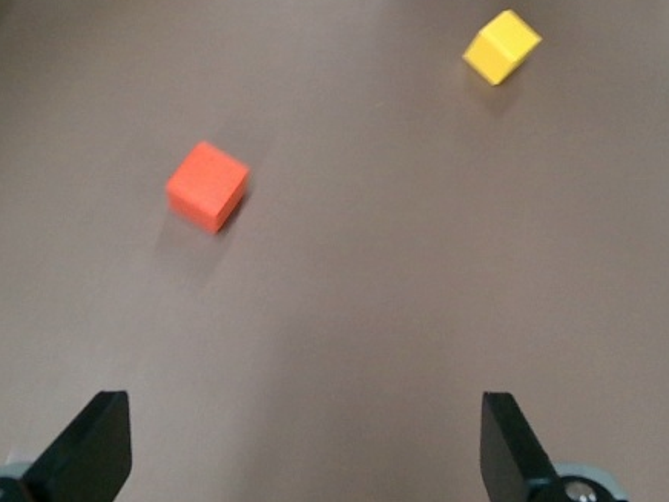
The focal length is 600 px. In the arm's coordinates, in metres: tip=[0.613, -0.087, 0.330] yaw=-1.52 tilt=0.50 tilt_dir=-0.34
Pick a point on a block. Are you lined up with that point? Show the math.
Block: at (206, 188)
Going straight down, the gripper lands at: (249, 411)
Error right in the image ~ -0.044 m
Error up in the image ~ 0.174 m
Image right, in the arm's axes = (cos(yaw), sin(yaw)) = (cos(-1.52), sin(-1.52)) = (0.051, -0.999)
Image up, in the arm's axes = (-sin(yaw), cos(yaw)) = (0.999, 0.051)
Move = error right * image right + error up * image up = -0.044 * (0.051, -0.999) + 0.174 * (0.999, 0.051) = (0.172, 0.053) m
Target = tip + move = (0.613, -0.087) + (0.172, 0.053) = (0.785, -0.034) m
Length of the move = sqrt(0.172**2 + 0.053**2) = 0.180 m
Lined up (within 0.02 m)? 0.180 >= 0.02, so no
